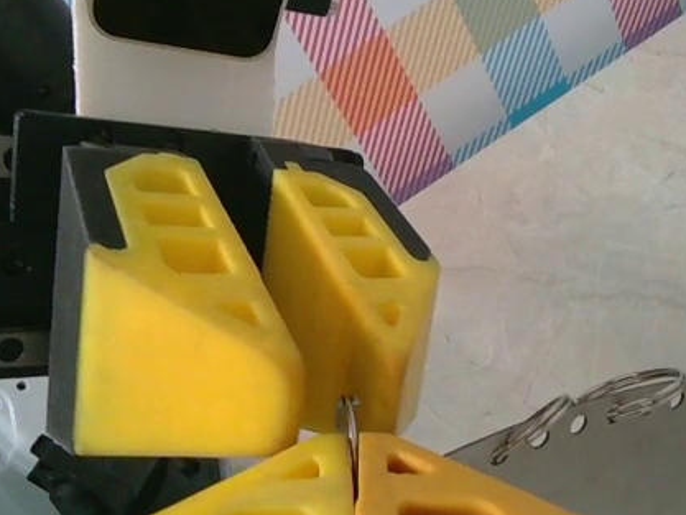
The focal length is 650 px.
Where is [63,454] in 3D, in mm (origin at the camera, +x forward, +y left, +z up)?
(409, 175, -123)

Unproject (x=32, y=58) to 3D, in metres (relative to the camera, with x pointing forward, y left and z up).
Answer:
(0.197, 0.097, 0.062)

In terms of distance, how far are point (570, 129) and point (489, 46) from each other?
149mm

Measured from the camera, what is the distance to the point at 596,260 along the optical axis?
508 millimetres

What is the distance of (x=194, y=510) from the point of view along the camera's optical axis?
0.071 metres

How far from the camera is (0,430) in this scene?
407mm

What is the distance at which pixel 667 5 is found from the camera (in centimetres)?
78.5

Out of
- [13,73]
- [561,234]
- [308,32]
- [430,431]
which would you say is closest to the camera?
[13,73]

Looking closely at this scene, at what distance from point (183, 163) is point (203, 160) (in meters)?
0.024

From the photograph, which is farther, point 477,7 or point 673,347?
point 477,7

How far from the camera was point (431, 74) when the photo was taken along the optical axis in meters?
0.738

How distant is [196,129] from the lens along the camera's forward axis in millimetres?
154

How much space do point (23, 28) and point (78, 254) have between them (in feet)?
0.436

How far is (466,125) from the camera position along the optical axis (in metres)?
0.778

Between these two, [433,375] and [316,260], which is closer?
[316,260]

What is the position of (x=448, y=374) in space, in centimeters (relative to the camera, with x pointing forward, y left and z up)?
(49.9, -8.1, -8.9)

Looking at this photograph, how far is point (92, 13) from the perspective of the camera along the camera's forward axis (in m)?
0.136

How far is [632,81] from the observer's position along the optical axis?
677 millimetres

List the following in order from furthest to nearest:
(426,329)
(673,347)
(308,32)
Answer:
(308,32), (673,347), (426,329)

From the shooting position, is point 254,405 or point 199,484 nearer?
point 254,405

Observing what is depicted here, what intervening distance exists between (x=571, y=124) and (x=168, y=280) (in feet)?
2.147

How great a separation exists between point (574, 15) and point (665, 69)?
0.481ft

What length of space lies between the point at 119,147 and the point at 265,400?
0.231 feet
